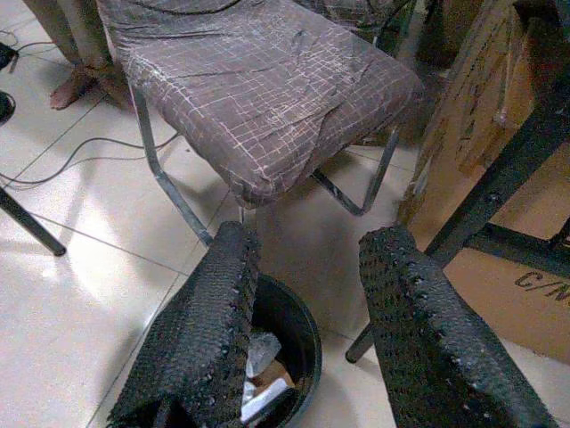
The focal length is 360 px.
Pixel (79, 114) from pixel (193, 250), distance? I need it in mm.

Around 612 millimeters

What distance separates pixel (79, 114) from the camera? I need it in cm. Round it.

Around 110 centimeters

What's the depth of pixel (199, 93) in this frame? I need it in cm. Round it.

Around 54 centimeters

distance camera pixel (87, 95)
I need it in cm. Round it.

Around 115 centimeters

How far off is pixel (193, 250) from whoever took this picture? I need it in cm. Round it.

Around 85 centimeters

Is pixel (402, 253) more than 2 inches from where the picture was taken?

Yes

